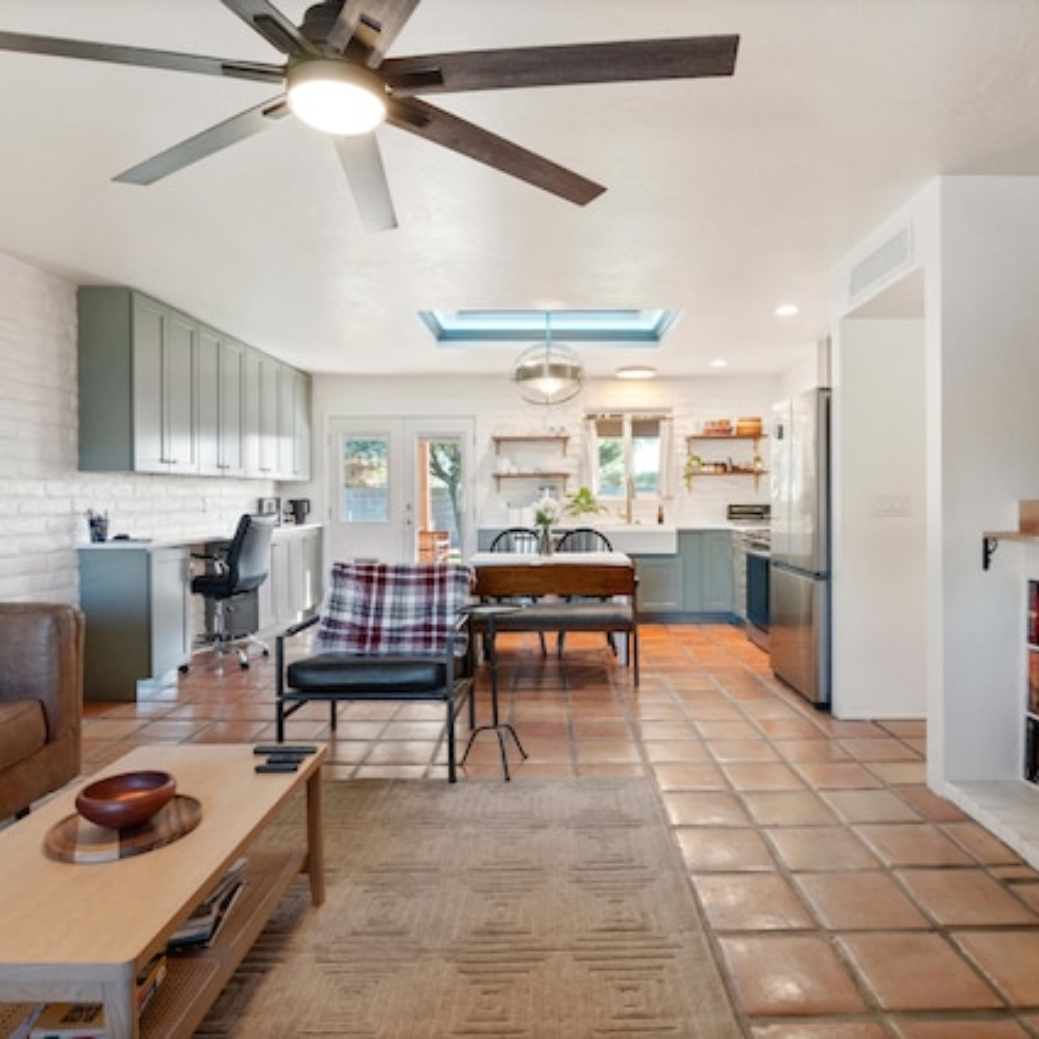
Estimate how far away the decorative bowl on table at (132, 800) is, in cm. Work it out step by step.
Endpoints: (75, 808), (176, 792)
Real size ≈ 22.9 cm
Apparent size = sqrt((176 - 75)^2 + (808 - 792)^2) = 102 px
Focal length ≈ 730 px
Depth = focal length * real size / apparent size = 730 * 22.9 / 102 = 163.9 cm
